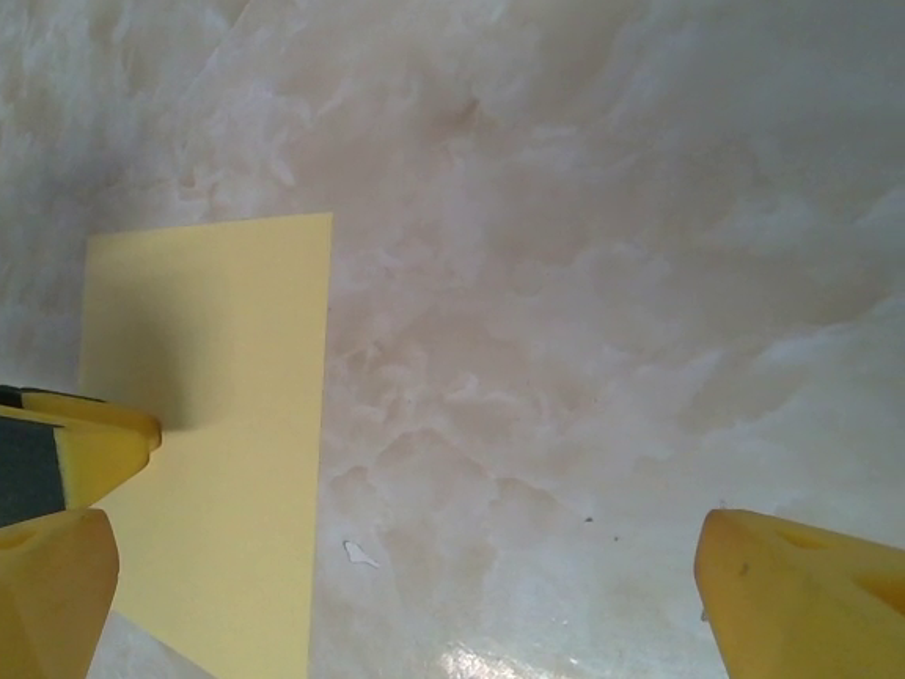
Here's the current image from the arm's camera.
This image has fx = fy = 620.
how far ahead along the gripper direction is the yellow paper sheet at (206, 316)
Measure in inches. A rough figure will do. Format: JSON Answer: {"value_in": 7}
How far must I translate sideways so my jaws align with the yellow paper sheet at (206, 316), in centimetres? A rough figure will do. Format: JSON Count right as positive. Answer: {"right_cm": -9}
